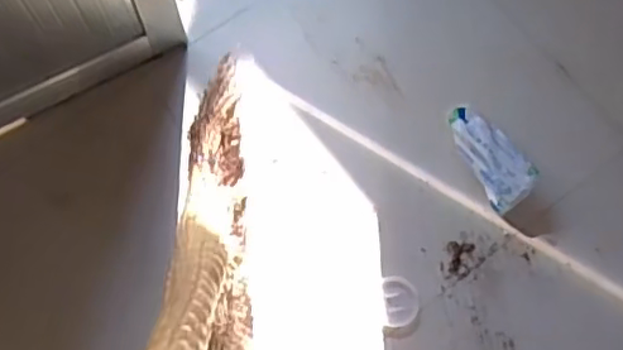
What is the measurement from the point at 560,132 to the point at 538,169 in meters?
0.079

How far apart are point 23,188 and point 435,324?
735 mm

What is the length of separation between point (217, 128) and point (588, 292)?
0.677 metres

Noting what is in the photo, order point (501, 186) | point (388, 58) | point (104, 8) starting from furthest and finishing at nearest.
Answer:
point (388, 58) > point (501, 186) > point (104, 8)

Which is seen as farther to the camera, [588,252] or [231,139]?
[588,252]

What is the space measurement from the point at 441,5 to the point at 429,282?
0.513m

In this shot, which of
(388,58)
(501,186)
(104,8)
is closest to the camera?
(104,8)

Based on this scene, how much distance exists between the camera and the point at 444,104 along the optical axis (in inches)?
51.56

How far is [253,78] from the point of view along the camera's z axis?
4.183 ft

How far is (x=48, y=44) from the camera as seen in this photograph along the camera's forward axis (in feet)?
3.644

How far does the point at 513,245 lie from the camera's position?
1.253 meters

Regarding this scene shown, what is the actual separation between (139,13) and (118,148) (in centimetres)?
26.4

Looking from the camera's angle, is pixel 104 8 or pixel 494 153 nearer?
pixel 104 8

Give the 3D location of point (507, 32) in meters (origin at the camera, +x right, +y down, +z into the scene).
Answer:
(0.380, -0.278, 1.428)

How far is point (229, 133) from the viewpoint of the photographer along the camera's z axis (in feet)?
3.684

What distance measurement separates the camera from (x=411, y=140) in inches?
50.87

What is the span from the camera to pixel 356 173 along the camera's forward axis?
126.4 centimetres

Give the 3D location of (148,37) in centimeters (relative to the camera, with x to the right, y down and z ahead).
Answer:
(-28.7, -24.2, 127.2)

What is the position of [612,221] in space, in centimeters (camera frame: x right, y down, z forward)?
(51.6, 8.0, 127.8)

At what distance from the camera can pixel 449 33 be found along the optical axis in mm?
1339

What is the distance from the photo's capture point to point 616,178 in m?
1.289

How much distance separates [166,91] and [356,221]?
0.414 metres

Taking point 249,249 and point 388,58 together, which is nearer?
point 249,249
